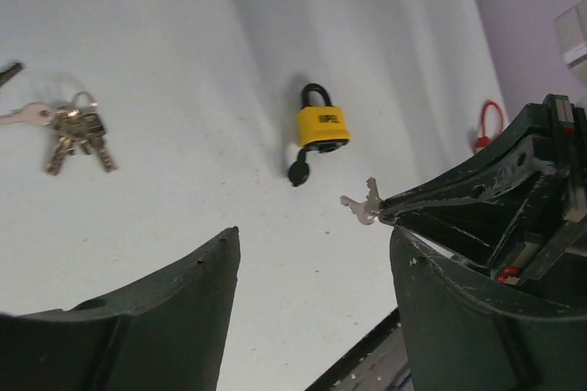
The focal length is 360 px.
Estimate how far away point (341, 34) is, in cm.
40.6
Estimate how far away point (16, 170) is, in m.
0.210
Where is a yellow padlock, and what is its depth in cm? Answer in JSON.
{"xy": [326, 135], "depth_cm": 33.2}
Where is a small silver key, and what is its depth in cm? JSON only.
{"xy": [36, 114], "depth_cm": 21.7}
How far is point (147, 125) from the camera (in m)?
0.260
